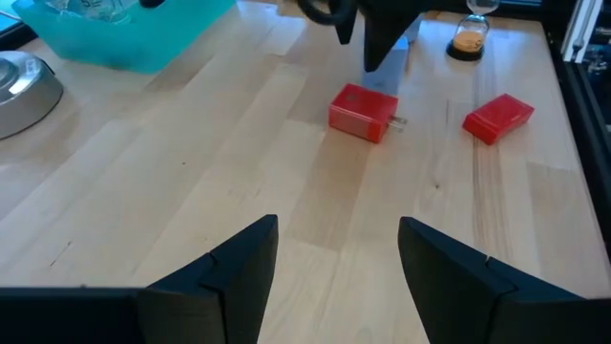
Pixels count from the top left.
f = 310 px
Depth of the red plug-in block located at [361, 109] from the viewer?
296 mm
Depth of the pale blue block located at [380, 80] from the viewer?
346 mm
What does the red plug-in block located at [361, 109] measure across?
56 mm
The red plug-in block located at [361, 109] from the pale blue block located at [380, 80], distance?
73 mm
